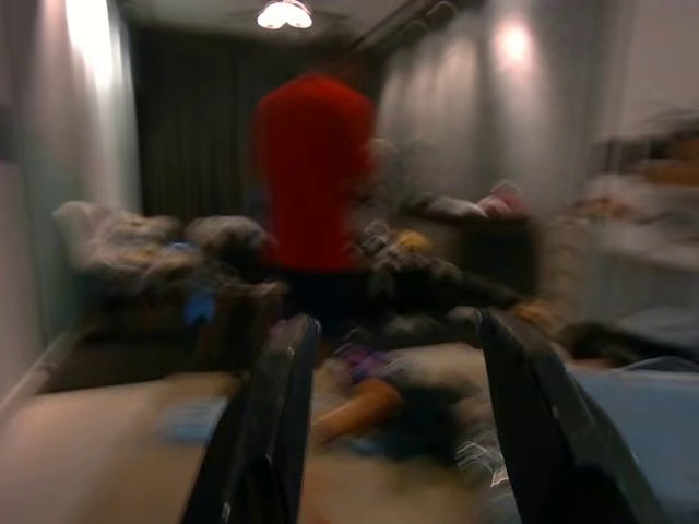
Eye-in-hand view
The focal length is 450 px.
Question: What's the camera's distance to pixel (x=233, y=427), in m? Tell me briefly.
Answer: Looks like 0.072 metres.

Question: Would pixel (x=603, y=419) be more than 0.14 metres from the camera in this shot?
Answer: No

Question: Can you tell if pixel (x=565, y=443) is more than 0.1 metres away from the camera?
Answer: No

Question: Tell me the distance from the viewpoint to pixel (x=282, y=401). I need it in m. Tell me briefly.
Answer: It's roughly 0.073 metres from the lens.

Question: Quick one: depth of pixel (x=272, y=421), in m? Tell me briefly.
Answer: That's 0.070 metres.

